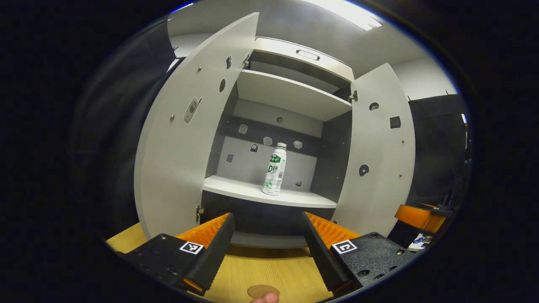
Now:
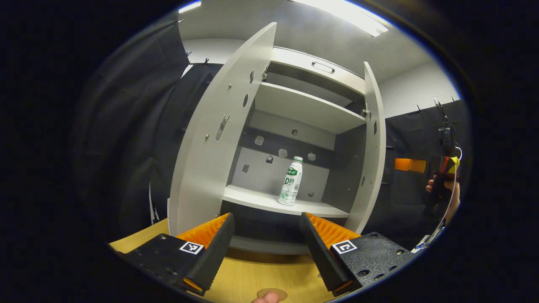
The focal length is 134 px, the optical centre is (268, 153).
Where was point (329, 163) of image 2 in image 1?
[316, 150]
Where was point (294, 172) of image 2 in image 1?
[278, 159]
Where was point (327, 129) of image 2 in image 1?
[313, 116]
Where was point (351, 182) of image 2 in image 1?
[340, 170]
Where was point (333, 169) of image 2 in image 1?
[321, 157]
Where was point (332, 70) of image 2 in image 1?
[318, 58]
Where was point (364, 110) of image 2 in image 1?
[350, 96]
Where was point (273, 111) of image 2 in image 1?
[257, 99]
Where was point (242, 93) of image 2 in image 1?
[217, 77]
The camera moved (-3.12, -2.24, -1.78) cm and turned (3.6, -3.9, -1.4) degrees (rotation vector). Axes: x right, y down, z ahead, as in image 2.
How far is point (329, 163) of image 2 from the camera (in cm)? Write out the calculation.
In image 1: (316, 150)
Lens distortion: small
With the camera's turn undone = (316, 150) rotated by (-3.6, 3.9, 1.4) degrees = (327, 160)
Shift in y = 160 - 163 = -3 px, too small to triangulate
Depth ~ 69.7 cm
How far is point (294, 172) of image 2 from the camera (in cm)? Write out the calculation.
In image 1: (278, 159)
Lens distortion: small
With the camera's turn undone = (278, 159) rotated by (-3.6, 3.9, 1.4) degrees = (287, 168)
Shift in x = 287 - 294 = -7 px, too small to triangulate
Depth ~ 45.6 cm
